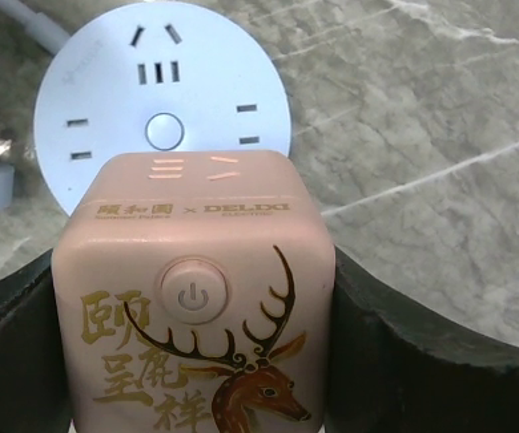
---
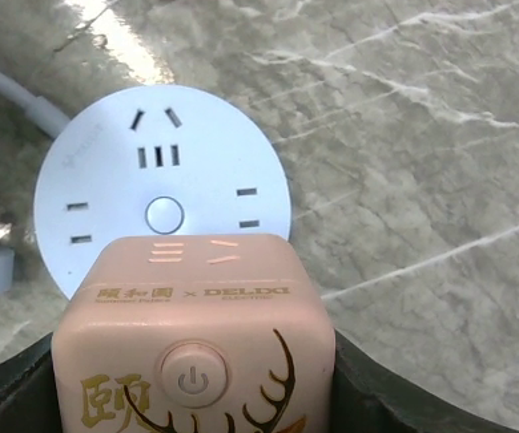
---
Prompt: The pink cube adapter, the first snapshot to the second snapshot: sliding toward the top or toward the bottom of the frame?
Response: toward the bottom

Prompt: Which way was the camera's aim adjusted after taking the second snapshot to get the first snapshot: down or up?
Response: down

